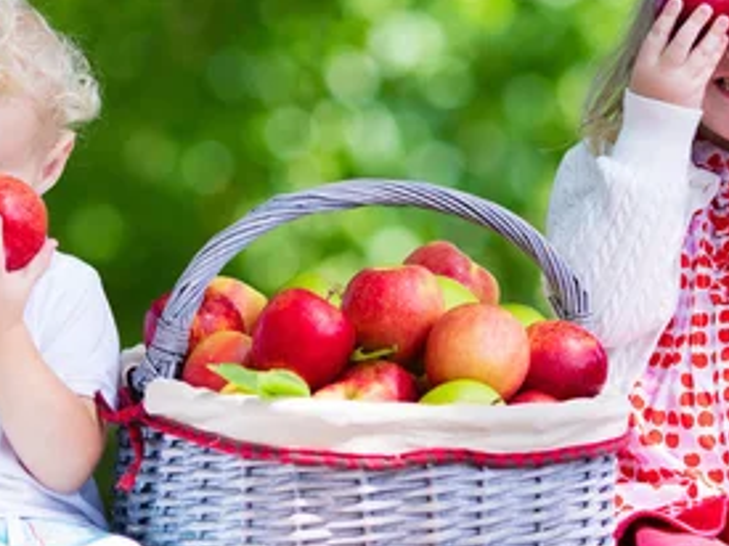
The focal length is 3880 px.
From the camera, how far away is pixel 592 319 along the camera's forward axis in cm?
601

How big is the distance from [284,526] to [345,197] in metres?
0.62

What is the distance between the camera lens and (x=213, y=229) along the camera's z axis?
14908 millimetres

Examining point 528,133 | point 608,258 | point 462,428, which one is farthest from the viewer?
point 528,133

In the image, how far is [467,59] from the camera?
14.5 metres

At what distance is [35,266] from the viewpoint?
5455 mm

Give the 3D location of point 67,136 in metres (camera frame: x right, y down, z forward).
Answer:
(-0.47, -0.21, 6.11)

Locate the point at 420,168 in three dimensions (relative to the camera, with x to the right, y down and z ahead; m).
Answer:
(0.20, -0.38, 14.19)

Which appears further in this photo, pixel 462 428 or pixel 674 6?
pixel 674 6

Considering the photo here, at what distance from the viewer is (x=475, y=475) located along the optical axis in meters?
5.21

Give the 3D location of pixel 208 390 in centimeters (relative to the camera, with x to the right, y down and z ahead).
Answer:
(-21, 16, 522)

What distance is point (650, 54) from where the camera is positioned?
20.3 ft

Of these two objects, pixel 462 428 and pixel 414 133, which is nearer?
pixel 462 428

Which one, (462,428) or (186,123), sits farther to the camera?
(186,123)

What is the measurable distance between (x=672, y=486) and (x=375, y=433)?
42.2 inches

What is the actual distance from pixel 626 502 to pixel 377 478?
3.02 feet

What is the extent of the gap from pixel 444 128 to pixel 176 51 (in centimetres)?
130

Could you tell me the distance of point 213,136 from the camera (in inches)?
571

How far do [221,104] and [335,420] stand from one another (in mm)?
9557

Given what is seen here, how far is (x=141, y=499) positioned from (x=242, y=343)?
0.89 feet

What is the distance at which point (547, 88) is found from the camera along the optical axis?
14.3 meters

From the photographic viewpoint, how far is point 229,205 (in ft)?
48.9

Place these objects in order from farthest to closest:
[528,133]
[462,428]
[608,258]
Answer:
[528,133] > [608,258] > [462,428]
